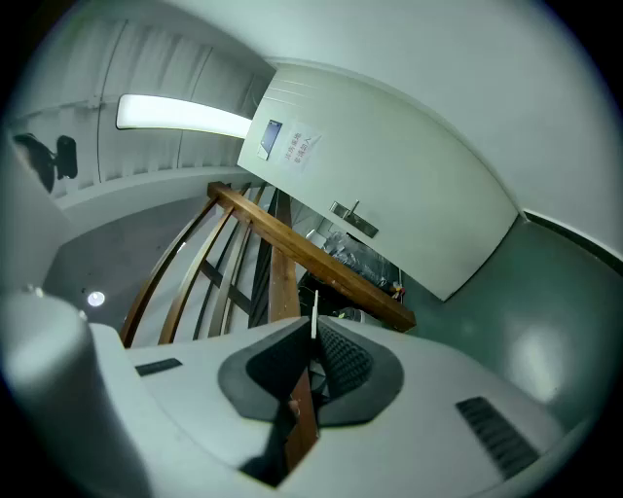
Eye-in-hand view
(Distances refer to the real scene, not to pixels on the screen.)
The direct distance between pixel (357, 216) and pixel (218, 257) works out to 249.1 cm.
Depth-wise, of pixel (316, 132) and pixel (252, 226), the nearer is pixel (316, 132).
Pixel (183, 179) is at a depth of 99.6 cm.
